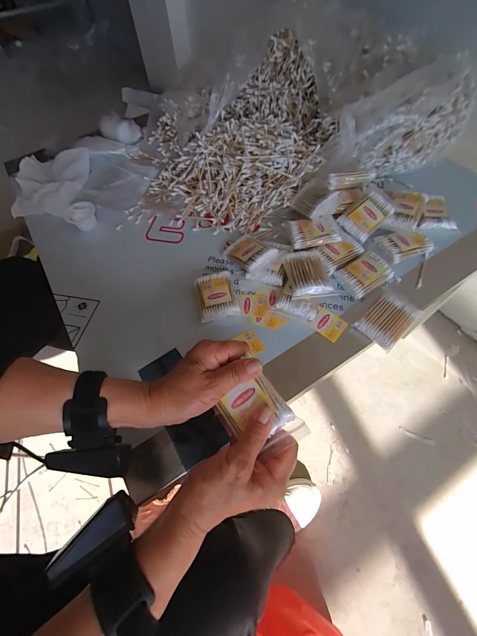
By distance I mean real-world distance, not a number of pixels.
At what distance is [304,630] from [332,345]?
0.485m

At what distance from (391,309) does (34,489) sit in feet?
3.019

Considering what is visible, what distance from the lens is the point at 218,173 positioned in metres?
0.537

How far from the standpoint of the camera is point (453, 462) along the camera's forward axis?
0.707 m

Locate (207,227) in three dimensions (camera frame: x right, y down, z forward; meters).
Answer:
(-0.055, -0.161, 0.509)

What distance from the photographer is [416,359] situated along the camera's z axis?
33.39 inches

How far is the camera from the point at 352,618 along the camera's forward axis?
0.582 m

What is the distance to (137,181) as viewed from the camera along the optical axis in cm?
57.6

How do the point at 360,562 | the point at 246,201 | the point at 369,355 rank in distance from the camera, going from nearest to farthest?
the point at 246,201
the point at 360,562
the point at 369,355

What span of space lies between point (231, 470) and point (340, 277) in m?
0.316

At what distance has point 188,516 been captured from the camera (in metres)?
0.233

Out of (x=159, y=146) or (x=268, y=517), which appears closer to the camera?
(x=268, y=517)

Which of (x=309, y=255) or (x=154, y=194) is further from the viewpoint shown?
(x=154, y=194)

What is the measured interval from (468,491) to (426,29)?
1037 mm

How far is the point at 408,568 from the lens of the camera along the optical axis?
613 millimetres

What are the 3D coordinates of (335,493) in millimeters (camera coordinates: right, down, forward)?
(239, 433, 690)

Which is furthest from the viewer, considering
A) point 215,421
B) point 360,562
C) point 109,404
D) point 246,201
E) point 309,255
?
point 360,562

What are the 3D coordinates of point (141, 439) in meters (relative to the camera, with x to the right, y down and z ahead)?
(-0.118, 0.148, 0.344)

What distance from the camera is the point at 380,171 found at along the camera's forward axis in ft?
1.716

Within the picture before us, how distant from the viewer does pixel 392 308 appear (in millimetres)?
395

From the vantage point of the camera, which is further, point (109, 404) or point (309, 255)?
point (309, 255)

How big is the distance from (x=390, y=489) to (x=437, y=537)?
0.139 metres

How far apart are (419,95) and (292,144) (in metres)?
0.206
